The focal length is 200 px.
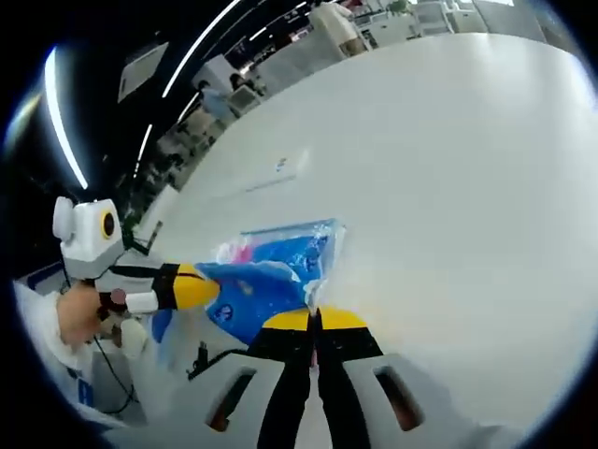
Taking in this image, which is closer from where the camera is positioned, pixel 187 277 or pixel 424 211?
pixel 424 211

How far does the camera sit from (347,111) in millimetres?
265

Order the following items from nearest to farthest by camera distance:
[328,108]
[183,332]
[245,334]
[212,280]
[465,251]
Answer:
[465,251], [245,334], [212,280], [183,332], [328,108]

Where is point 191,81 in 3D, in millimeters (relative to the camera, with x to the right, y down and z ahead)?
(-2876, -3302, 3258)

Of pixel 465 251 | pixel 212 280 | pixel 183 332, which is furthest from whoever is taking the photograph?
pixel 183 332

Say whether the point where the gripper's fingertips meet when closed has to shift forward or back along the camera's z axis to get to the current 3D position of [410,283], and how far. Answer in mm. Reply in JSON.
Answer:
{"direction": "back", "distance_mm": 26}

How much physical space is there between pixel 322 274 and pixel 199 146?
209.59 inches

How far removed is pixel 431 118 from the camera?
0.531ft

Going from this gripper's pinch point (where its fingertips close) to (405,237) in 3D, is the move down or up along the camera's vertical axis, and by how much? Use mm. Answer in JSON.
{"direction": "up", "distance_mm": 43}

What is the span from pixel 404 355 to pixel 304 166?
0.220 metres

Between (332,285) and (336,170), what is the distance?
117 millimetres

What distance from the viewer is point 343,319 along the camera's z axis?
0.087 metres

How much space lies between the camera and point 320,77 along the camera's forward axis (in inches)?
20.70

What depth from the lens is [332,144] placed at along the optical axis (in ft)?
0.759

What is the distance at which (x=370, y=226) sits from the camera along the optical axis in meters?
0.140

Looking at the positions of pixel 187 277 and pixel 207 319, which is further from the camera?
pixel 207 319

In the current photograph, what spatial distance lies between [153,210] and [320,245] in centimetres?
222.4

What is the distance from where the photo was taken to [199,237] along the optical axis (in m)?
0.315

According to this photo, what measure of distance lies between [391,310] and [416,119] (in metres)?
0.191

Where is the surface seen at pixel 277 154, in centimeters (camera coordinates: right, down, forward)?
(-5.4, -10.3, 30.6)

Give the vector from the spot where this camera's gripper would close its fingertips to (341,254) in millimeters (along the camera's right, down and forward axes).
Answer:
(12, -29, 14)

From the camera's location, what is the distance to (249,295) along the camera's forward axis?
15.9 cm

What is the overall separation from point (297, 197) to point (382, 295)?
0.440ft

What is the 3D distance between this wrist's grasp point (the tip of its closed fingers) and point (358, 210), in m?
0.072

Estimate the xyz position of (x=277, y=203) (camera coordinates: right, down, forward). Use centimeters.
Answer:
(-3.8, -1.8, 22.5)

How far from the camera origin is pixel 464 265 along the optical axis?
8.6 cm

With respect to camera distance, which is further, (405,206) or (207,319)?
(207,319)
